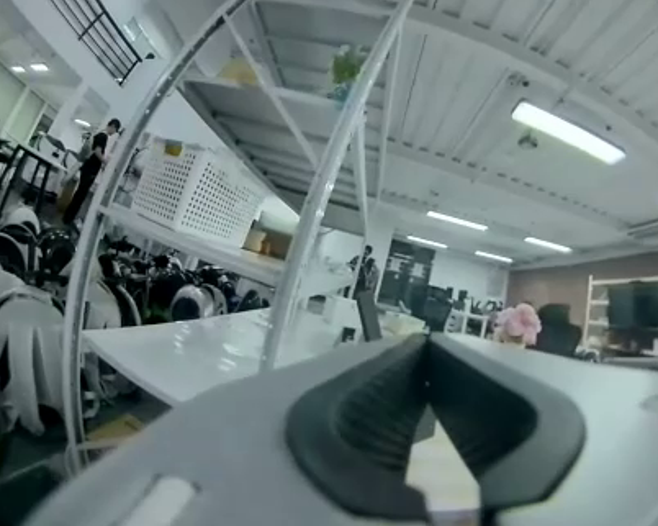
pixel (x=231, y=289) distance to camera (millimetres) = 2256
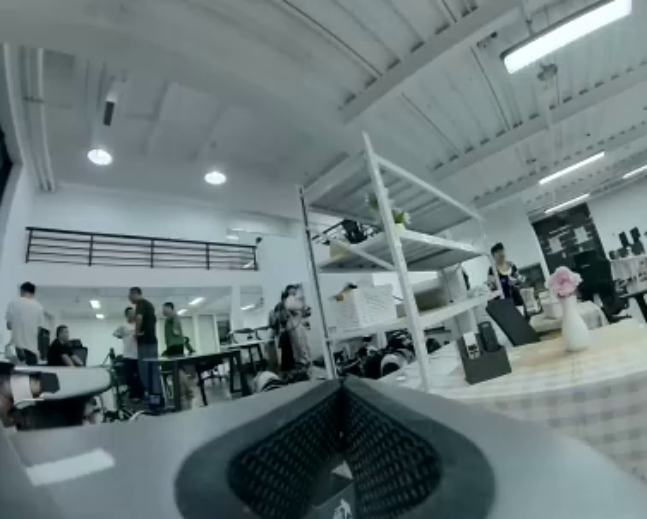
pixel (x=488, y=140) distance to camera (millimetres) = 2888
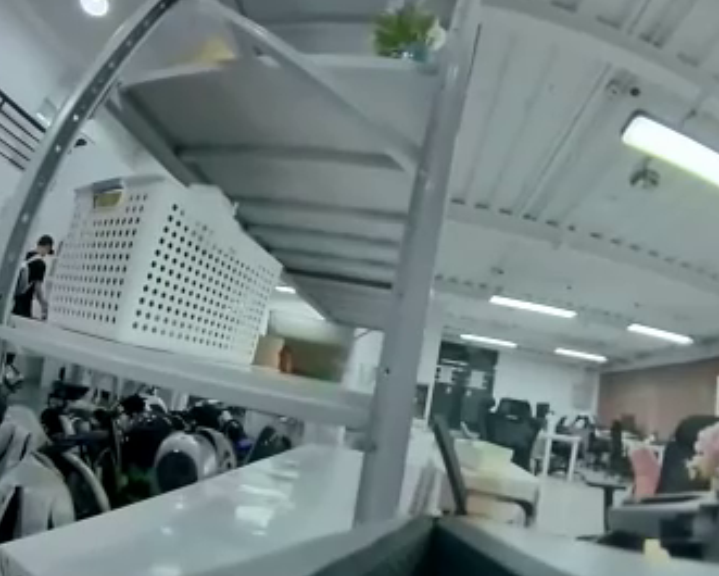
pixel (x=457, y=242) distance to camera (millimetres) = 3766
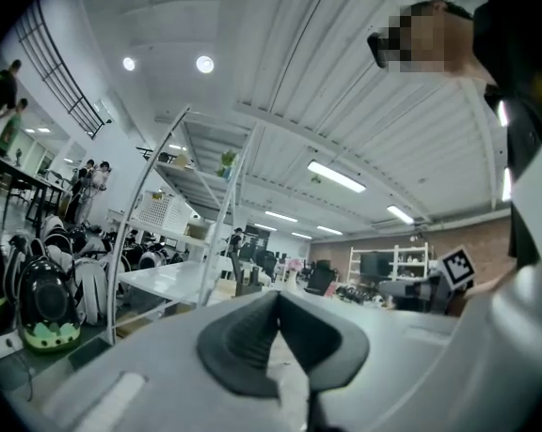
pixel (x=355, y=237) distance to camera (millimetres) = 5159
